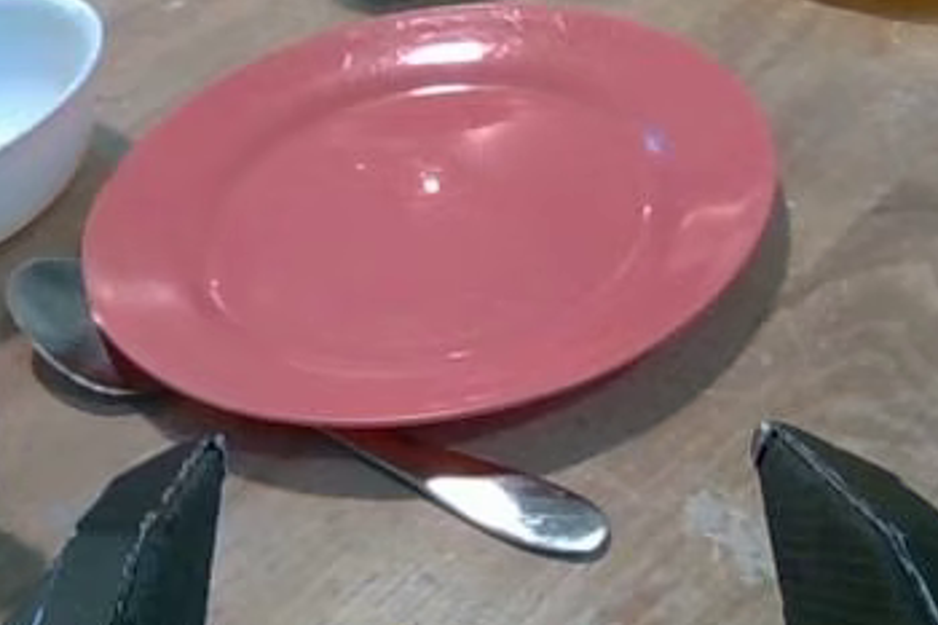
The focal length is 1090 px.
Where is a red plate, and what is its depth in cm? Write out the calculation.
Pixel: (438, 213)
Endpoints: (90, 278), (773, 154)
Apparent size = sqrt((773 - 90)^2 + (278 - 154)^2) = 694 px
Physical size: about 20.7 cm
Depth = focal length * physical size / apparent size = 1090 * 20.7 / 694 = 32.5 cm
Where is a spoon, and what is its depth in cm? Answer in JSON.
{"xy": [515, 508], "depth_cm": 25.8}
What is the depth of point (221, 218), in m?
0.36
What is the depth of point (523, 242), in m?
0.32
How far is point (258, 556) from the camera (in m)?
0.26
